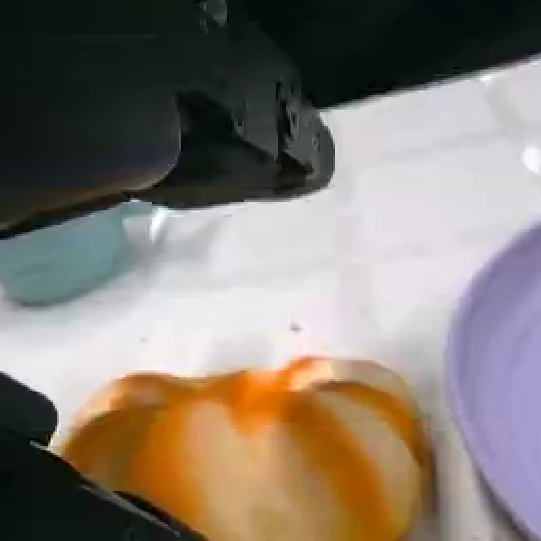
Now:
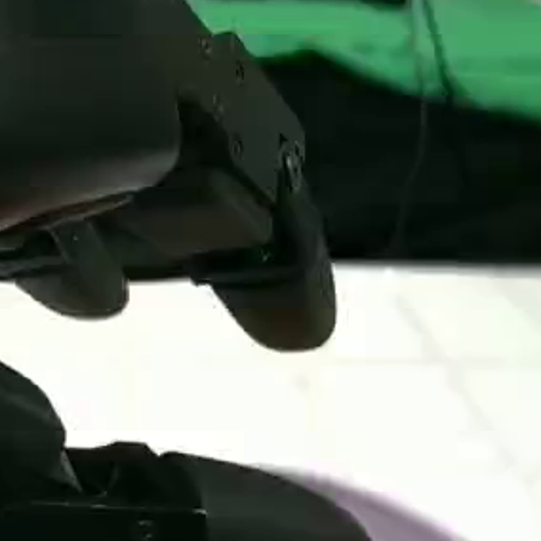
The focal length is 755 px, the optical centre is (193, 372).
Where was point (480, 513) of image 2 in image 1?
out of view
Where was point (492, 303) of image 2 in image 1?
out of view
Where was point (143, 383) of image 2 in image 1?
out of view
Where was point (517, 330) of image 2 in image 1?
out of view
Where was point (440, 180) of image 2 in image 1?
out of view
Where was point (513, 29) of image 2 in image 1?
out of view
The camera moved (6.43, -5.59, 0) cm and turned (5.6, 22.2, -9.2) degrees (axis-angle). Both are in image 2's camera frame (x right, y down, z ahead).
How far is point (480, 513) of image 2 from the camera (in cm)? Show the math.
In image 1: out of view, so can't triangulate
Depth ≈ 31.9 cm
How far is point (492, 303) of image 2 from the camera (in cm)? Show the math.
In image 1: out of view, so can't triangulate
Depth ≈ 48.7 cm
